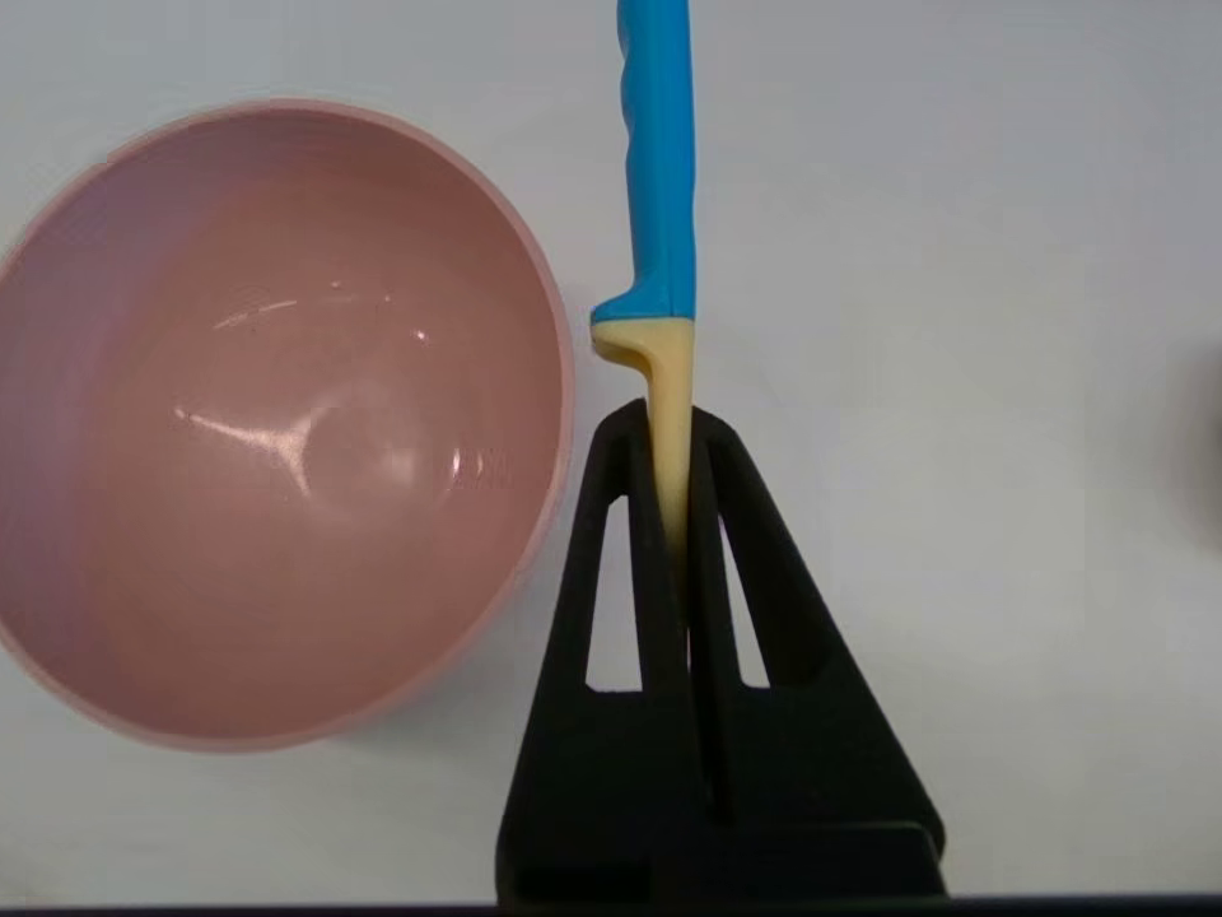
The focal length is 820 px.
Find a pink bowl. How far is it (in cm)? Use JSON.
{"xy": [251, 420], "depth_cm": 24.5}
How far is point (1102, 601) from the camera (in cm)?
23.2
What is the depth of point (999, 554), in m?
0.237
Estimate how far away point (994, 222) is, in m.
0.256
